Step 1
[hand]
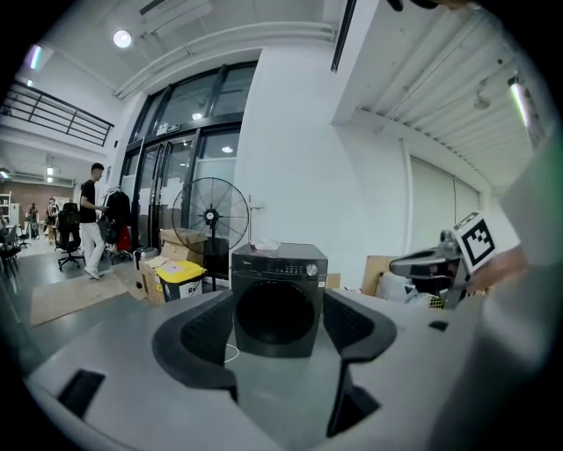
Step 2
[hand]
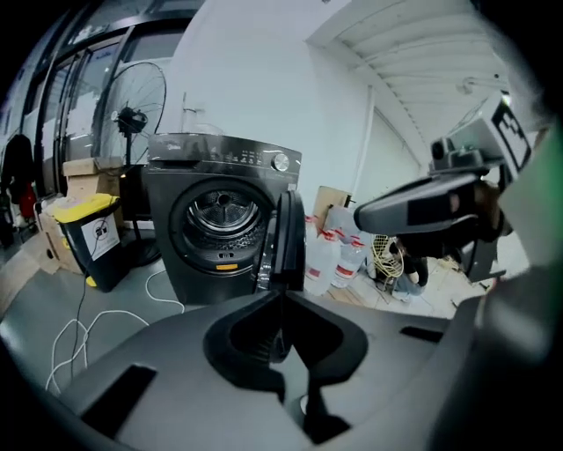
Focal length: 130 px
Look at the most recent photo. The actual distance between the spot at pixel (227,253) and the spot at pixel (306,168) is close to 1.21 m.
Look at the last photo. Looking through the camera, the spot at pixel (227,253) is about 0.63 m away.
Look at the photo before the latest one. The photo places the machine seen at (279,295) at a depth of 0.75 m.
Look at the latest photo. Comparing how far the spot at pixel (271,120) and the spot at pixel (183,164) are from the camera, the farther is the spot at pixel (271,120).
